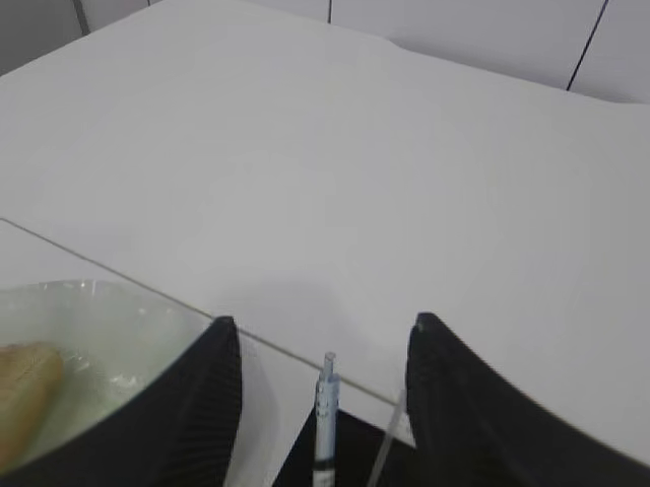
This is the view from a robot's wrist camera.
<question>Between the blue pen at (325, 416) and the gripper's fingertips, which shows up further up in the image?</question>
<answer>the gripper's fingertips</answer>
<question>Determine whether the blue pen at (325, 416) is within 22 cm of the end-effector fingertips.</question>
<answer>yes</answer>
